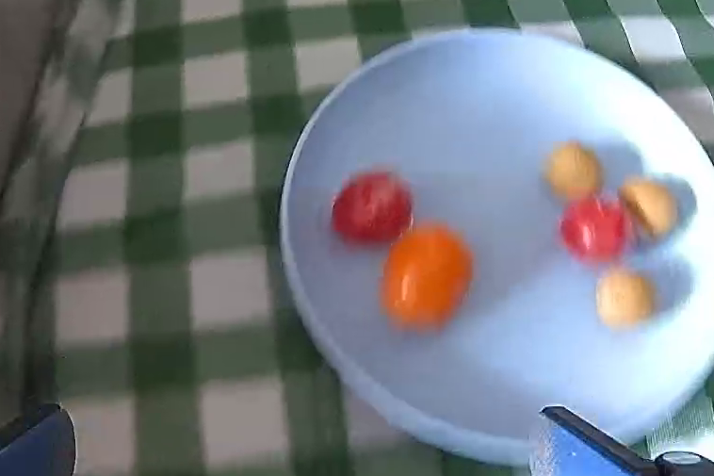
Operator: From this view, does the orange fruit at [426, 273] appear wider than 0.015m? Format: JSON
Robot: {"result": true}
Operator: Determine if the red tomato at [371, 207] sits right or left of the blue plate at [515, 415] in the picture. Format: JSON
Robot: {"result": "left"}
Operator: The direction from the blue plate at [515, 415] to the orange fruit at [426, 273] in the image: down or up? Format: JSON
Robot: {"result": "up"}
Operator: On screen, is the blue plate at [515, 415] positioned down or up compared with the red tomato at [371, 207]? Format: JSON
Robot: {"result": "down"}
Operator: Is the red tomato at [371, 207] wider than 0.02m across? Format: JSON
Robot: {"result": true}
